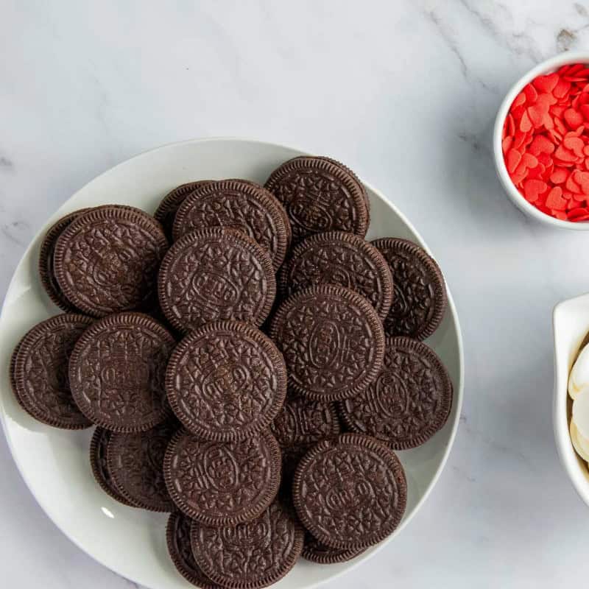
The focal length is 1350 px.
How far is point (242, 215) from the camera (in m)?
0.538
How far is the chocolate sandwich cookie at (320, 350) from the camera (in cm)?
53.6
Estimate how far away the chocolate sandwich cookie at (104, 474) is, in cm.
55.1
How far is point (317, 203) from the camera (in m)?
0.547
